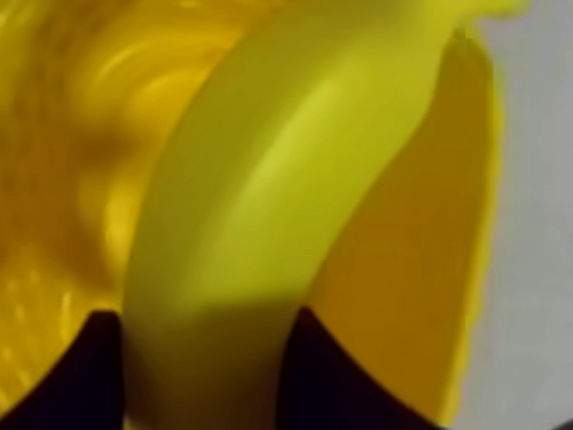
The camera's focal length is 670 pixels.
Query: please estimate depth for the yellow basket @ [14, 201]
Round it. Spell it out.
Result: twenty-five centimetres
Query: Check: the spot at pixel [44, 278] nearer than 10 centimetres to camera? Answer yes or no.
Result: no
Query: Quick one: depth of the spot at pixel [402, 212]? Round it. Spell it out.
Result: twenty-eight centimetres
